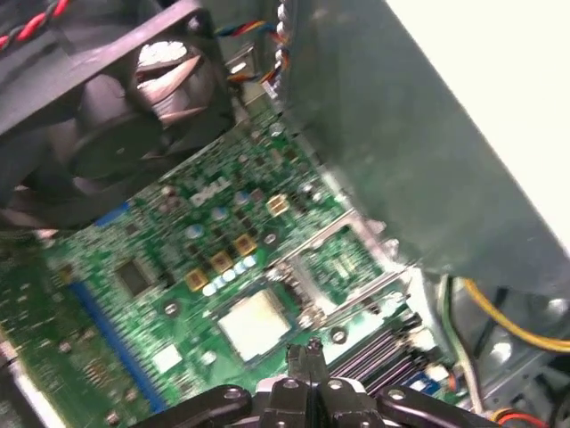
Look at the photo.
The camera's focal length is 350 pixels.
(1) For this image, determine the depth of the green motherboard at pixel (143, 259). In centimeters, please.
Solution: About 21.9 centimeters from the camera.
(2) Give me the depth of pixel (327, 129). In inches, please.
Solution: About 7.4 inches from the camera.
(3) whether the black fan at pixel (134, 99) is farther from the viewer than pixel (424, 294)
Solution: no
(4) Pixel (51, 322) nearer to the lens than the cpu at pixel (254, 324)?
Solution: yes
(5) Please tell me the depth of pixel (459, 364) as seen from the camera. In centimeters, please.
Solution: Looks like 22.4 centimeters.
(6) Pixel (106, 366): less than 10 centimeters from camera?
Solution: no
